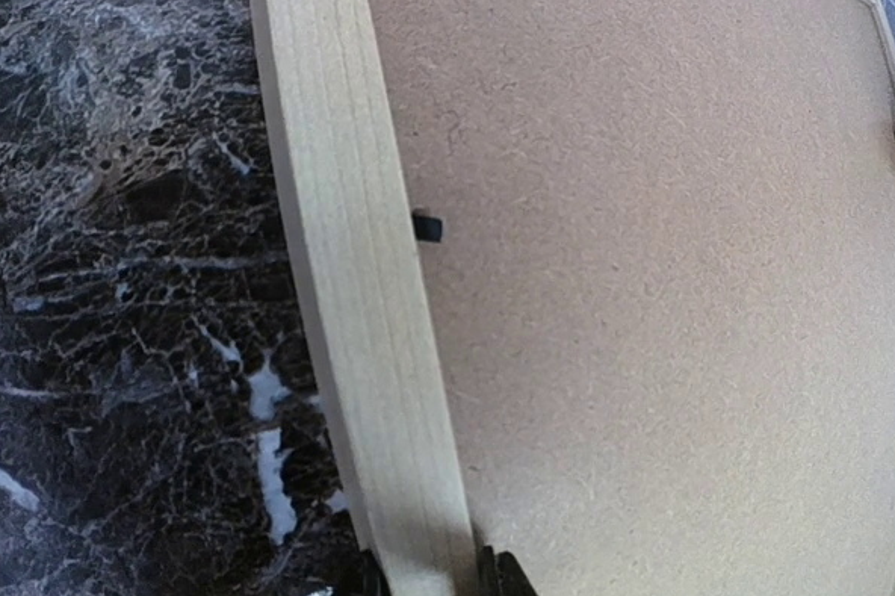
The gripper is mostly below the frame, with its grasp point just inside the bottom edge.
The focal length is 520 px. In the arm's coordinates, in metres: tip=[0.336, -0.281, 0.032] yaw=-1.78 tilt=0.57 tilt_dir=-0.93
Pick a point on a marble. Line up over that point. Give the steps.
Marble: at (147, 496)
Where the gripper would land: (433, 576)
Gap right in the image ≈ -0.054 m
Gap up in the image ≈ 0.015 m
Image right, in the arm's axes = (cos(yaw), sin(yaw)) = (cos(-1.78), sin(-1.78)) = (-0.208, -0.978)
Image up, in the arm's axes = (-sin(yaw), cos(yaw)) = (0.978, -0.208)
Move = gap right × image right + gap up × image up = -0.054 × (-0.208, -0.978) + 0.015 × (0.978, -0.208) = (0.026, 0.050) m
Target = tip + move = (0.336, -0.281) + (0.026, 0.050) = (0.362, -0.231) m
Length of the move = √(0.026² + 0.050²) = 0.056 m
Lined up already (within 0.02 m)? 0.056 ≥ 0.02, so no
